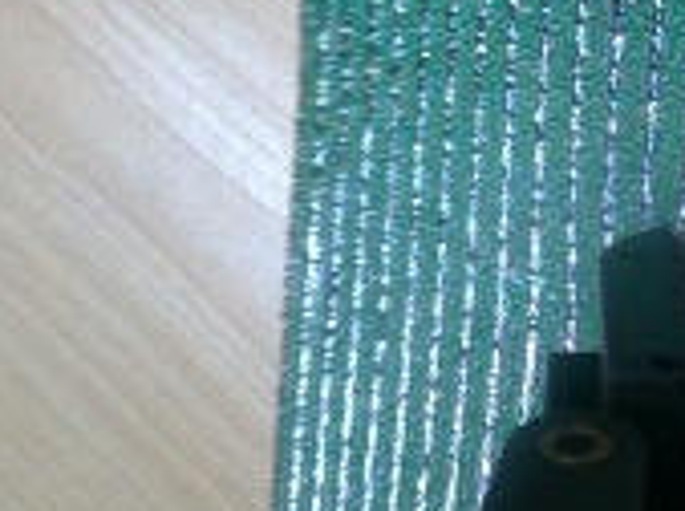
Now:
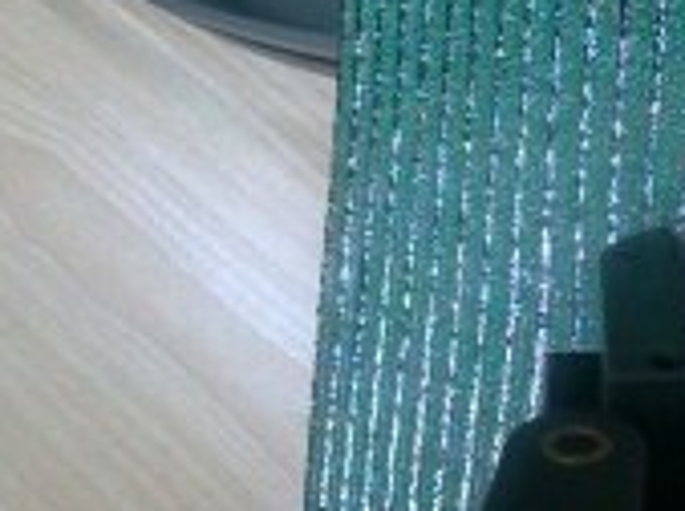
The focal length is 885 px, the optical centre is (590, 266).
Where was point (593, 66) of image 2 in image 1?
moved
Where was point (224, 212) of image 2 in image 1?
[198, 23]
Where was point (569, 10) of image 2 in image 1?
moved
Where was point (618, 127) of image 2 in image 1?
moved
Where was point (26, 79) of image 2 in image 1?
out of view
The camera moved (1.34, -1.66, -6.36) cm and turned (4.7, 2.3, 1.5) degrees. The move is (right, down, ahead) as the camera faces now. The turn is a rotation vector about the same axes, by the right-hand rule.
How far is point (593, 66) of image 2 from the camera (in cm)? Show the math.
In image 1: it moved, so can't triangulate
Depth by eye ≈ 12.5 cm
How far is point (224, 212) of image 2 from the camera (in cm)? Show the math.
In image 1: (198, 23)
Lens distortion: small
With the camera's turn undone = (198, 23) rotated by (-4.7, -2.3, -1.5) degrees = (157, 106)
Disparity in y = 106 - 212 = -106 px
Pixels from centre = 106 - 266 = -160 px
Depth = (focal length · move down - pixels from centre · move ahead) / disparity = (885 · (-1.66) - (-160) · (-6.36)) / (-106) = (-1469.1 - 1017.6) / (-106) = -2486.7 / (-106) = 23.5 cm
